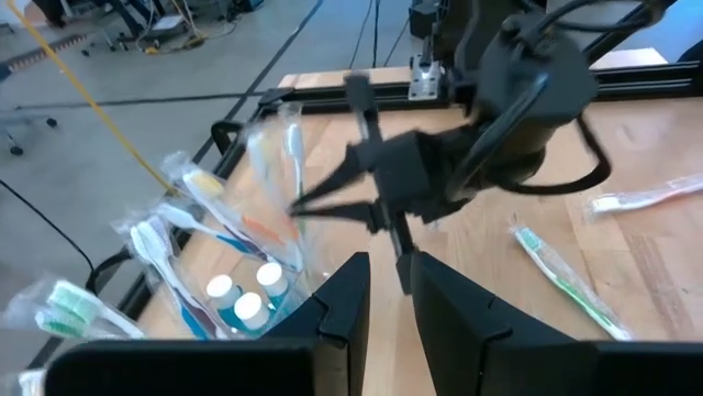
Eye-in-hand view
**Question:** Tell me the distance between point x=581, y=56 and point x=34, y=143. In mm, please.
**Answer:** 3602 millimeters

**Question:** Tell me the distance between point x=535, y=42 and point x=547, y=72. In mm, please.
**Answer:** 20 millimeters

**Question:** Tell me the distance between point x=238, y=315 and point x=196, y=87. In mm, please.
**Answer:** 3099 millimeters

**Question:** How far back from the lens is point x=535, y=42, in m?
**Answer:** 0.203 meters

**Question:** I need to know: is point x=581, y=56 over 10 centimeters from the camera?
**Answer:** Yes

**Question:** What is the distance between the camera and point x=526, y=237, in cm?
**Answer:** 39.5 centimeters

